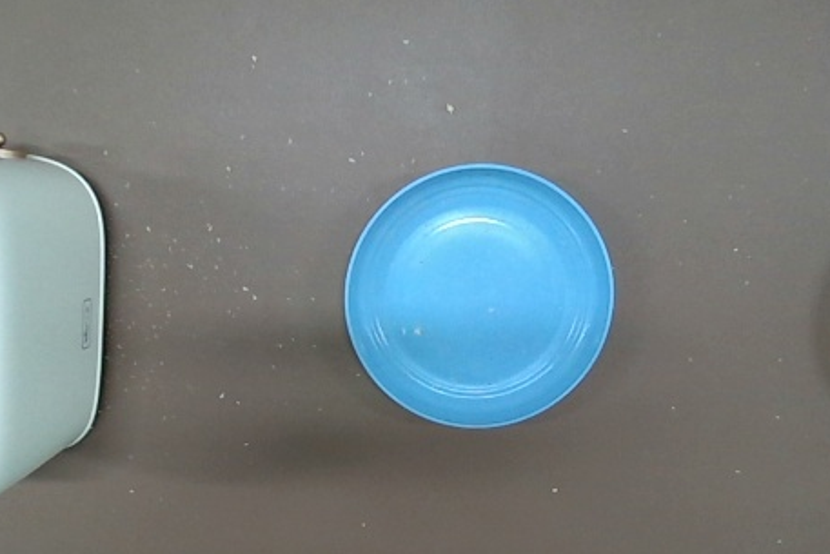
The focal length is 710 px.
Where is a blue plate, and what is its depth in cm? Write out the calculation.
Pixel: (478, 295)
Opposite edges: (345, 295), (612, 295)
Size in pixels = 612 - 345 = 267 px
Physical size ≈ 19.9 cm
Distance = focal length × physical size / size in pixels = 710 × 19.9 / 267 = 52.9 cm
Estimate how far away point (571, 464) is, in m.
0.574
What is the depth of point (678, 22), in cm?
50.1
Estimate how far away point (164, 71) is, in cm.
52.2
